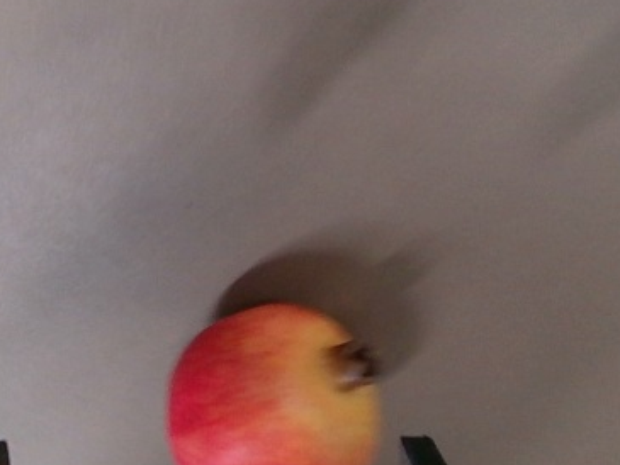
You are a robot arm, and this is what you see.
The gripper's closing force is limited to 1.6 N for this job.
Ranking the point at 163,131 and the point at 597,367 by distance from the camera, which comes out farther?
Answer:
Looks like the point at 597,367.
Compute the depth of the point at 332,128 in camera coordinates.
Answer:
The depth is 22.6 cm.
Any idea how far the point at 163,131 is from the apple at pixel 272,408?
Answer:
Approximately 10.2 cm.
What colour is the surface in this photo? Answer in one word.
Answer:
Grey
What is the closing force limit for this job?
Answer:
The closing force limit is 1.6 N.
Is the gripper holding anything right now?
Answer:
No, the gripper does not appear to be holding anything.
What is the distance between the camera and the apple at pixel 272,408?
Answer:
The camera is 21.9 cm from the apple at pixel 272,408.
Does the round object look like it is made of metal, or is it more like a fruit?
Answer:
It looks like a fruit with a smooth skin, not metal.
